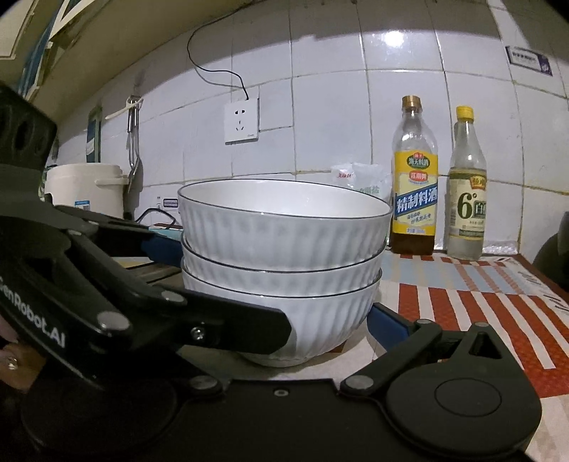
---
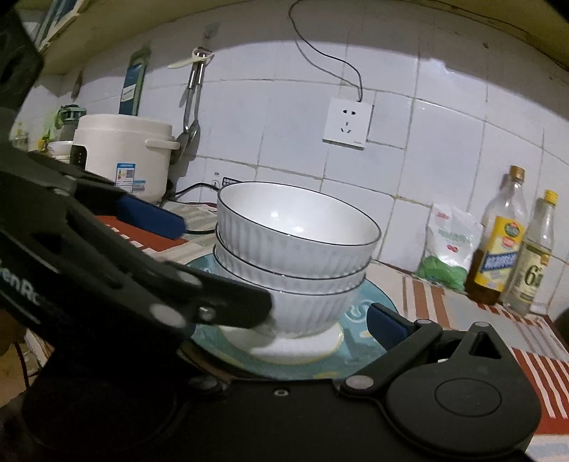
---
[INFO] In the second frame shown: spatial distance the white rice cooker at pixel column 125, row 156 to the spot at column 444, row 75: 66.9cm
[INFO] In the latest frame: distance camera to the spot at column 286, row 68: 49.1cm
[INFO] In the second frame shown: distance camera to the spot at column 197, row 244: 41.9cm
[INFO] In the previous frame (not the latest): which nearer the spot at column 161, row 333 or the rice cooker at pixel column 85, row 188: the spot at column 161, row 333
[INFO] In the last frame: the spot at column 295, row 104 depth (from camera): 50.6cm
